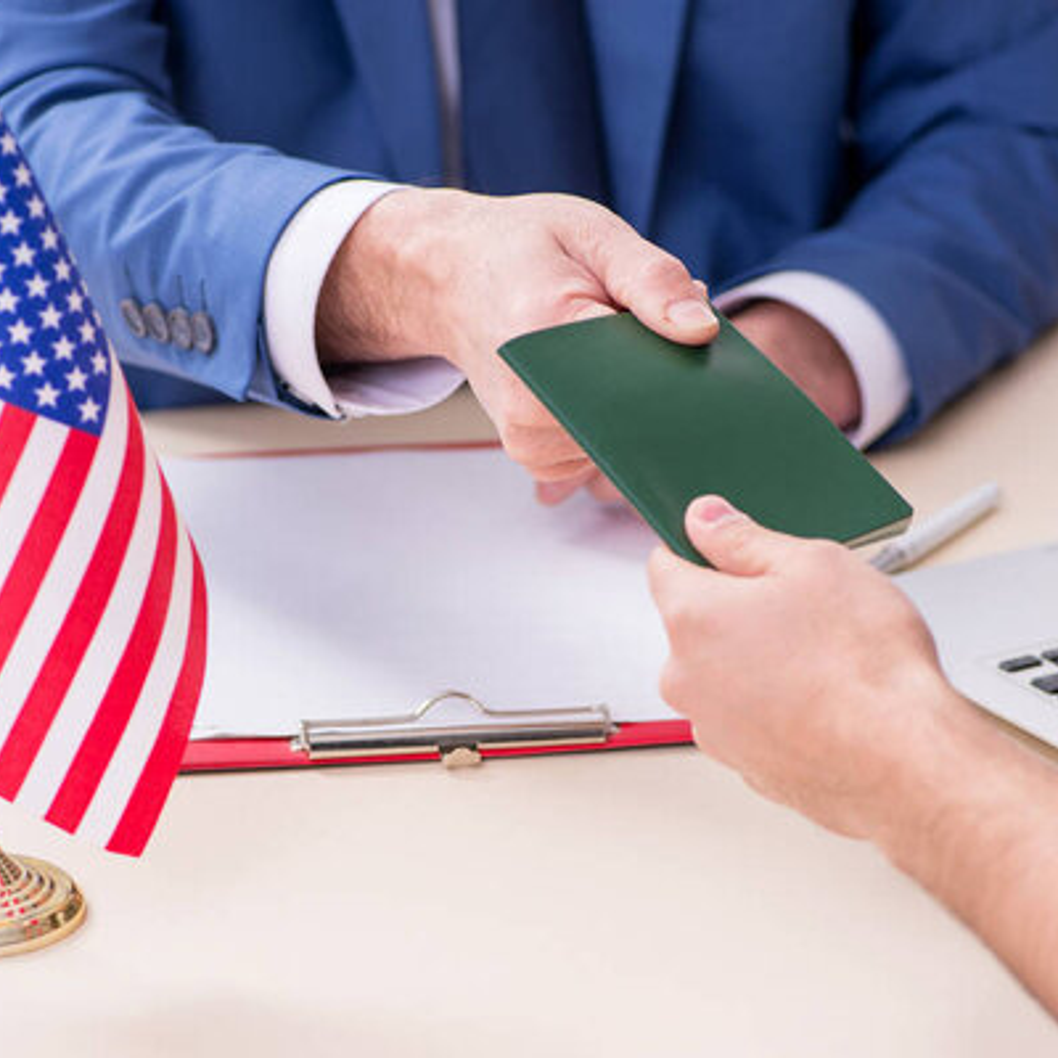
range to the clipboard metal clip @ (453, 733)	117.7 cm.
the white shirt cuff @ (300, 316) compared to the red clipboard @ (421, 749), nearer	The red clipboard.
the white shirt cuff @ (300, 316) aperture needed	8.5 cm.
the clipboard metal clip @ (453, 733) real-world length	13.1 cm.
